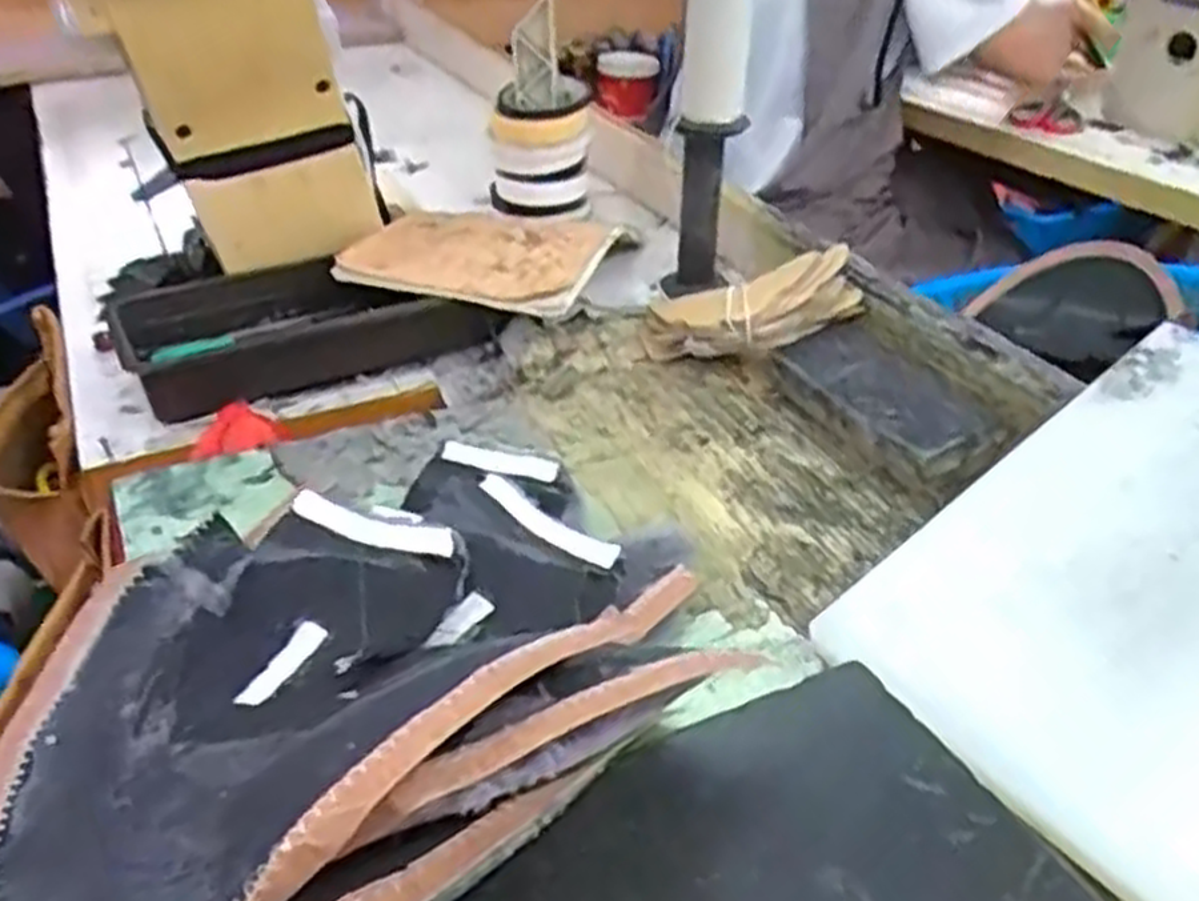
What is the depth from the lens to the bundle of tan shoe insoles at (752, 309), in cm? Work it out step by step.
Edges: (646, 353), (859, 288)
Real size parallel to the image plane: about 17.0 cm
Size in the image = sqrt((859 - 646)^2 + (353 - 288)^2) = 223 px
Focal length: about 980 px
Distance = focal length * real size / size in the image = 980 * 17.0 / 223 = 74.7 cm
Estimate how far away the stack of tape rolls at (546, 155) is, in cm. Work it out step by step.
Edges: (560, 76), (560, 217)
Real size parallel to the image plane: about 13.6 cm
Size in the image = 217 - 76 = 141 px
Distance = focal length * real size / size in the image = 980 * 13.6 / 141 = 94.5 cm
